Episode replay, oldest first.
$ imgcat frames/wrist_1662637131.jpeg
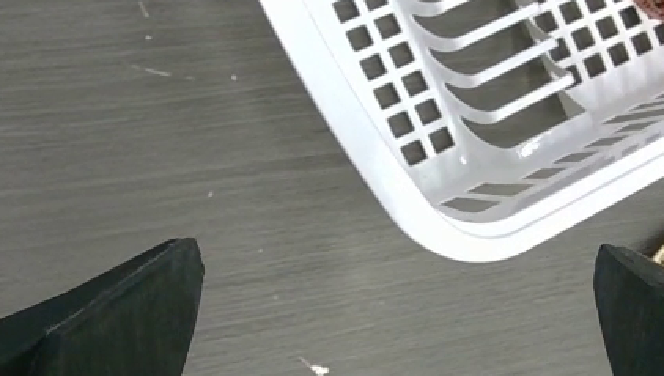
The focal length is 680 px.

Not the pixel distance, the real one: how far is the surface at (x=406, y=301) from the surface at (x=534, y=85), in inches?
6.6
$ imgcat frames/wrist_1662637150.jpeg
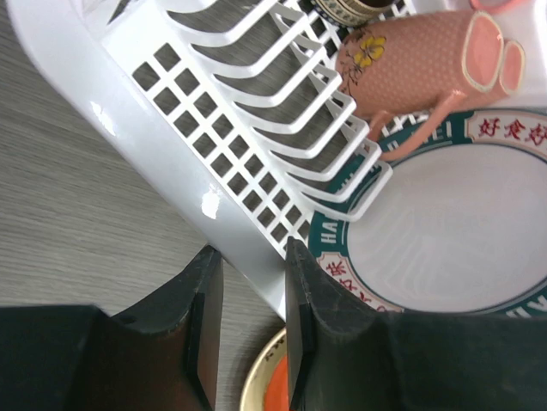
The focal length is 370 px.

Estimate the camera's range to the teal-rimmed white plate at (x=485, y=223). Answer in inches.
10.2
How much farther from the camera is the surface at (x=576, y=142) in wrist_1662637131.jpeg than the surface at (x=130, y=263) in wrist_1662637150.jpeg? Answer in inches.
6.6
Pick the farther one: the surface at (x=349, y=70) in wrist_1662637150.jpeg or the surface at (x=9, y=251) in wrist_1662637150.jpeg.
surface at (x=349, y=70) in wrist_1662637150.jpeg
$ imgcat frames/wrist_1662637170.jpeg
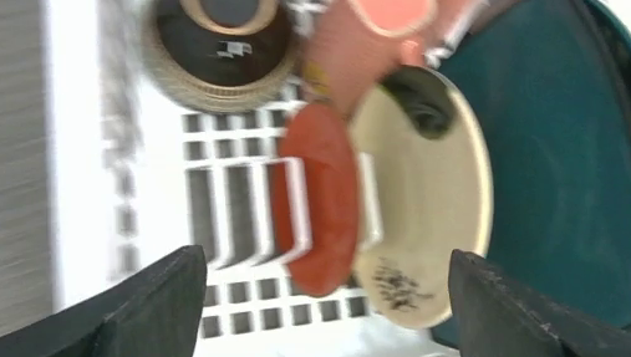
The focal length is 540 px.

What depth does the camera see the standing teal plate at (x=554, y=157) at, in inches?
10.3
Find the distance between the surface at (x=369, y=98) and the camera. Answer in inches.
13.7
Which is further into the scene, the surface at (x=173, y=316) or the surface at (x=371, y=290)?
surface at (x=371, y=290)
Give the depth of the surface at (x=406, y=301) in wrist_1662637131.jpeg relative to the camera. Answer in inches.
17.1
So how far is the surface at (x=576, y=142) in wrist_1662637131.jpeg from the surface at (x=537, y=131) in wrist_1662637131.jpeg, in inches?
1.1
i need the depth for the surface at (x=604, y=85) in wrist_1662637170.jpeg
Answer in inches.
9.1
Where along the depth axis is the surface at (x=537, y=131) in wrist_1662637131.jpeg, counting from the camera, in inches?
17.4
